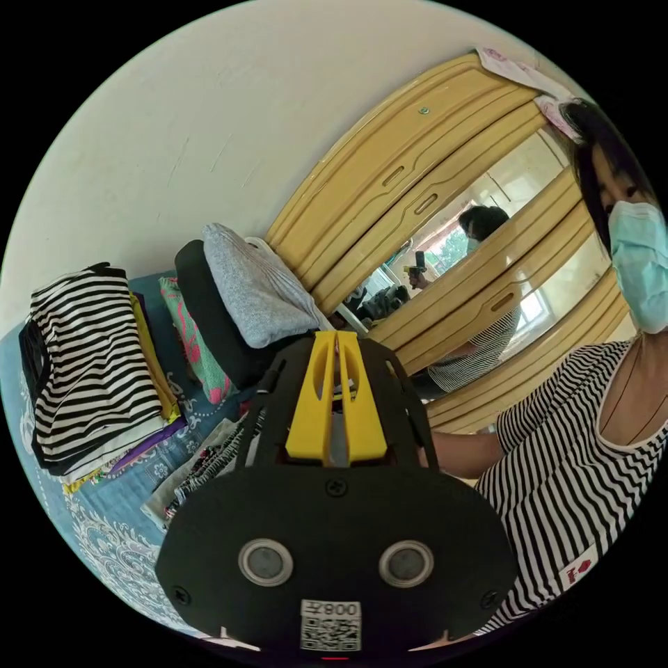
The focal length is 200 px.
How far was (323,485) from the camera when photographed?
48 mm

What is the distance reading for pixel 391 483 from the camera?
0.048 metres

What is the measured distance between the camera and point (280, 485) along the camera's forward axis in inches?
1.86

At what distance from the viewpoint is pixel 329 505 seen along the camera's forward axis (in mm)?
43

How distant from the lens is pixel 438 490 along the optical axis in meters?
0.044

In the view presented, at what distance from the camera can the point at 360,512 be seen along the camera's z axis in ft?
0.136

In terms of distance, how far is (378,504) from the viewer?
4.3 cm

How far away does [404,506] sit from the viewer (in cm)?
4.2

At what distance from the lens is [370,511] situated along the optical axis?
0.136 feet
